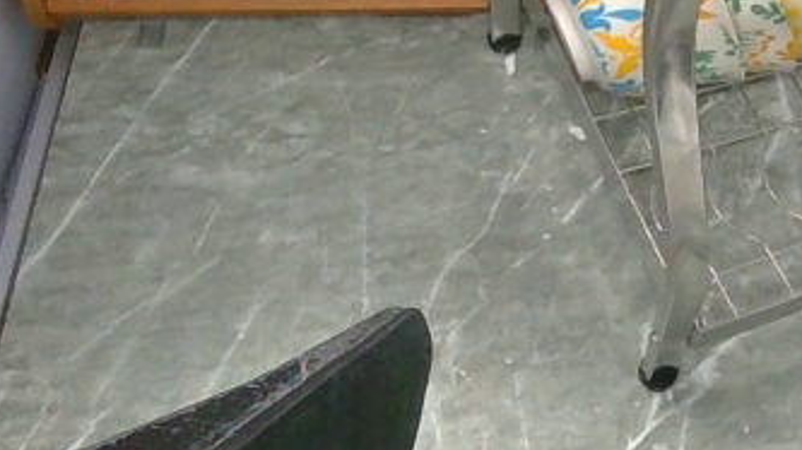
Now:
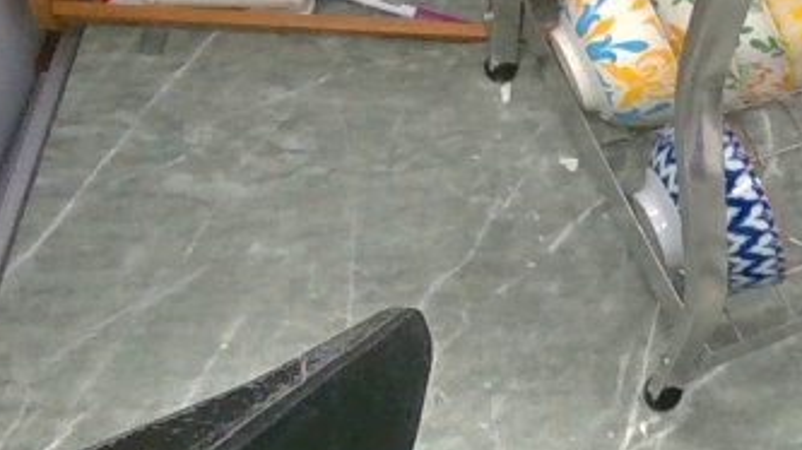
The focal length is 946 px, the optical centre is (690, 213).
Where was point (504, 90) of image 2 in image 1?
[508, 61]
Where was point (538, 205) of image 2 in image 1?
[549, 176]
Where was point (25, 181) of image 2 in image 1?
[32, 182]
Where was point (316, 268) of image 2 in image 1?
[329, 252]
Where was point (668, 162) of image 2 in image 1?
hidden
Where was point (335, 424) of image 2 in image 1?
on the gripper
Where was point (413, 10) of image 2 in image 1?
out of view
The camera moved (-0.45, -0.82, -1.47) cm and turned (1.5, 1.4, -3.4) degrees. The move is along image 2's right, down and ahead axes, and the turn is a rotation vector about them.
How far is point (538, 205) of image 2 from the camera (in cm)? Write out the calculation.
Match in image 1: (549, 176)
Lens distortion: small
Corrected for the turn = (549, 176) rotated by (-1.5, -1.4, 3.4) degrees = (527, 192)
Shift in y = 192 - 205 = -13 px
Pixels from centre = 192 - 213 = -21 px
Depth = (focal length * move down - pixels from centre * move ahead) / shift = (946 * (-0.82) - (-21) * (-1.47)) / (-13) = (-775.72 - 30.87) / (-13) = -806.59 / (-13) = 62.0 cm
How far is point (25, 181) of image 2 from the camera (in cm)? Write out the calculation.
Match in image 1: (32, 182)
Lens distortion: too large to triangulate
Depth ~ 56.6 cm
